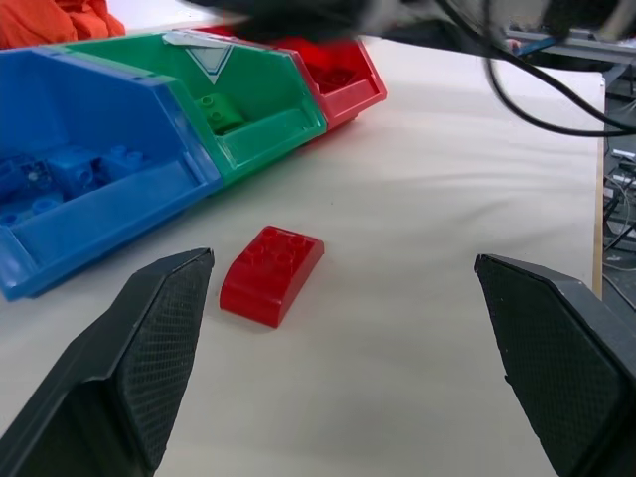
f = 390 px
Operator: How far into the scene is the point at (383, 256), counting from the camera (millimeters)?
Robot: The point at (383, 256) sits about 232 millimeters away.
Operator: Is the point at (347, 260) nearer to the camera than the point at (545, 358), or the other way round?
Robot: I'd say the point at (545, 358).
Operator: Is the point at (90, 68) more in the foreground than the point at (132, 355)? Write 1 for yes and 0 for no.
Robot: 0
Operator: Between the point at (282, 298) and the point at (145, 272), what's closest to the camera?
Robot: The point at (145, 272) is the nearer one.
